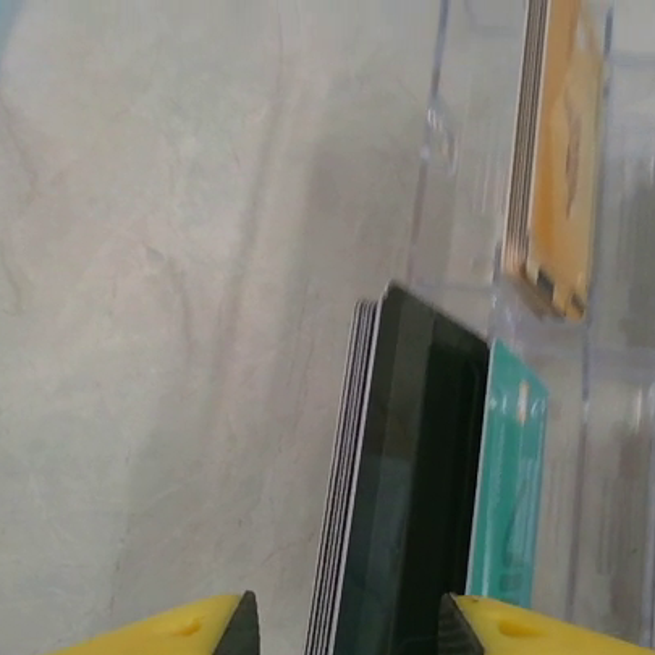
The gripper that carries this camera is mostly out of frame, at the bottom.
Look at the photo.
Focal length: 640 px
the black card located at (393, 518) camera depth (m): 0.13
